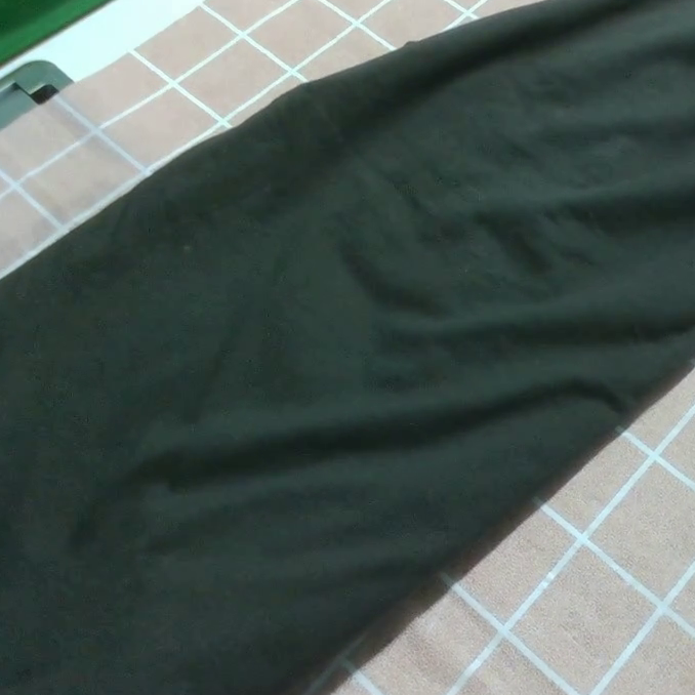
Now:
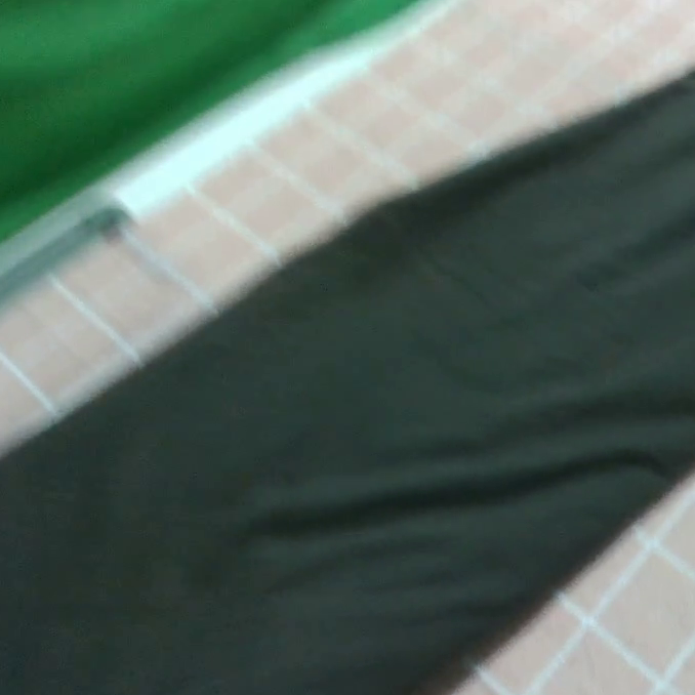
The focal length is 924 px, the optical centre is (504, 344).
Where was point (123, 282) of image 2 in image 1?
[56, 154]
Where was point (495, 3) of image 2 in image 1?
out of view
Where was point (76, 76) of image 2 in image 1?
out of view
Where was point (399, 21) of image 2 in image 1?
out of view
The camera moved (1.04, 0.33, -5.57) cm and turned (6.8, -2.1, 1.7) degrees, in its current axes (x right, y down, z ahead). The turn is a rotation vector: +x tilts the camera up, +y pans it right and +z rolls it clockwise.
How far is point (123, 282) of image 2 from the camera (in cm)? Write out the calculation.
In image 1: (56, 154)
Lens distortion: small
With the camera's turn undone = (56, 154) rotated by (-6.8, 2.1, -1.7) degrees = (100, 281)
Parallax in x = 100 - 123 = -23 px
Pixels from centre = 100 - 504 = -404 px
Depth = (focal length * move right - pixels from centre * move ahead) / parallax = (924 * 1.04 - (-404) * (-5.57)) / (-23) = (960.96 - 2250.28) / (-23) = -1289.32 / (-23) = 56.1 cm
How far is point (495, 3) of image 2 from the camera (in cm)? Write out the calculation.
In image 1: out of view, so can't triangulate
Depth ≈ 72.3 cm
